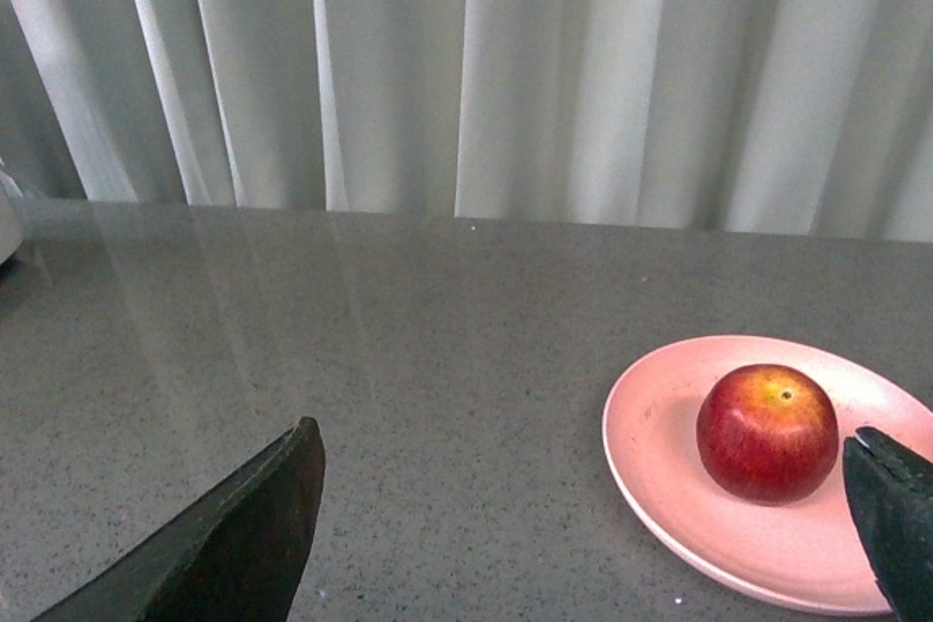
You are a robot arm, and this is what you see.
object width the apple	8 cm.
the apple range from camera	36 cm.
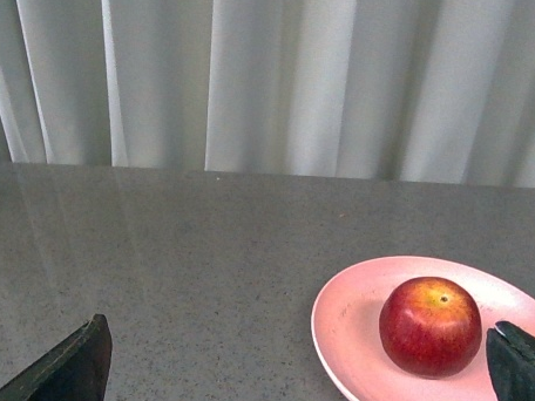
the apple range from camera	36 cm.
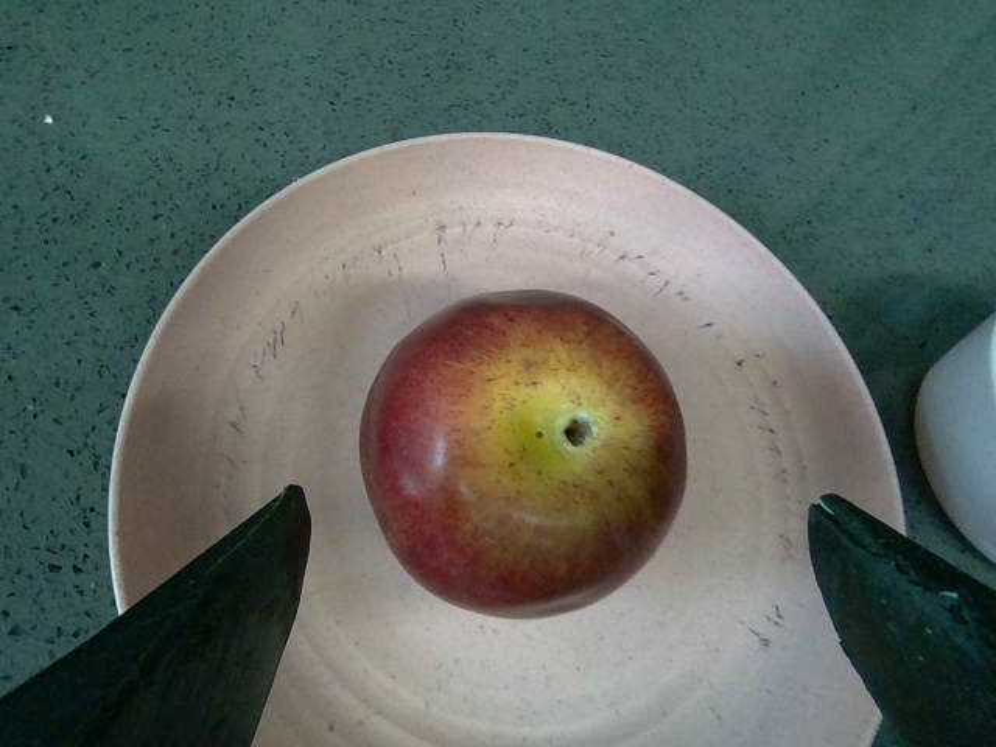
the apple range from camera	12 cm.
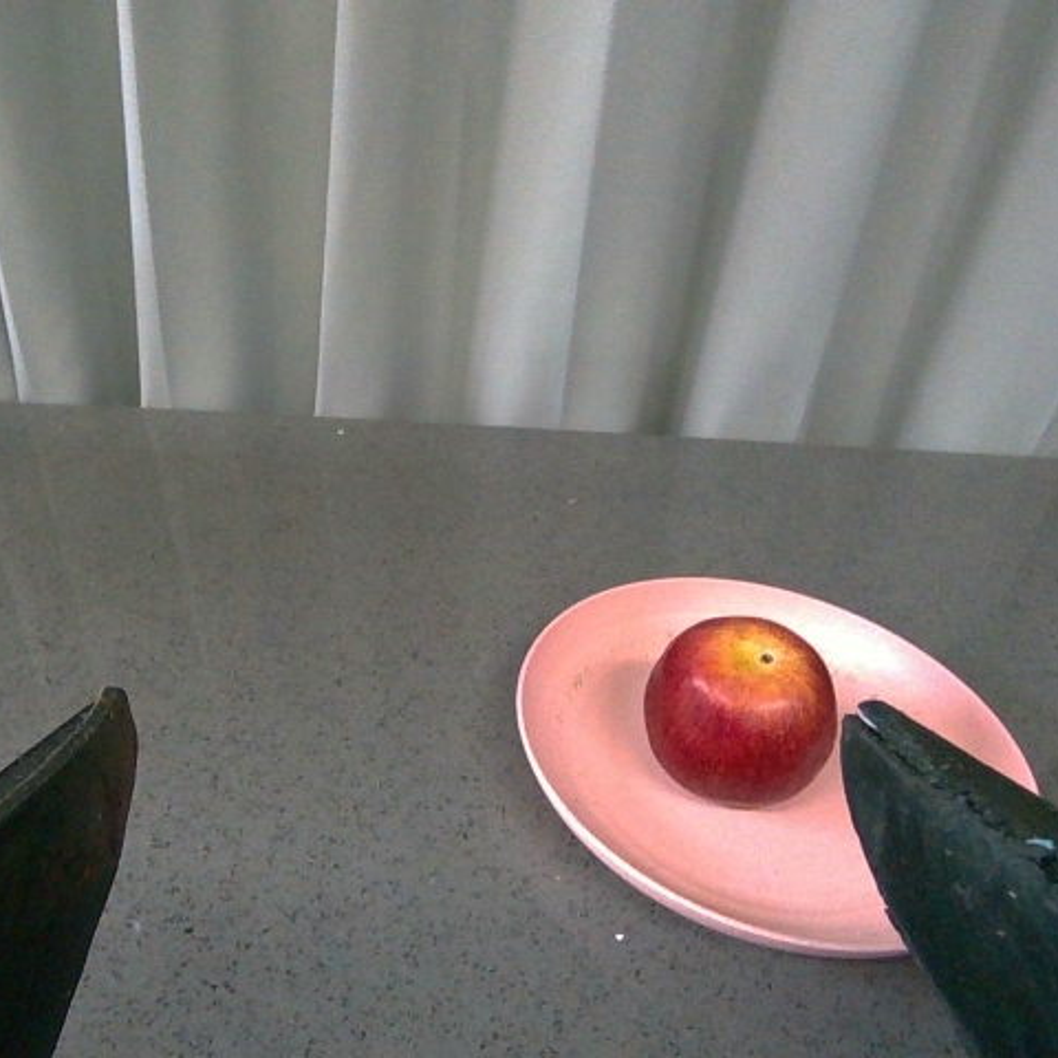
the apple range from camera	36 cm.
